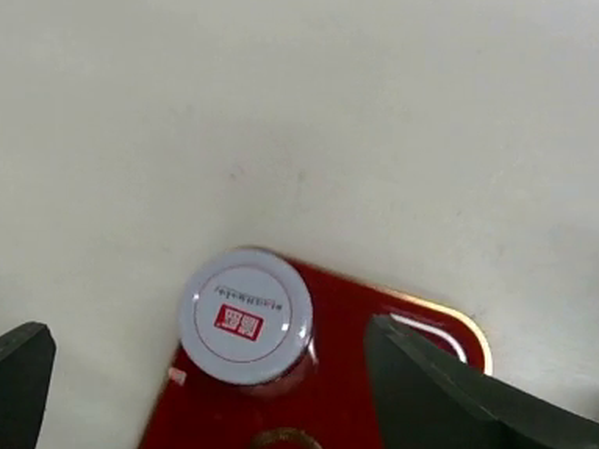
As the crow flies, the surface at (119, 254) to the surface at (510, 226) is 245 millimetres.
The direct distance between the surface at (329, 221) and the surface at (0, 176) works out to 233 millimetres.
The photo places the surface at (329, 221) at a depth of 394 millimetres.
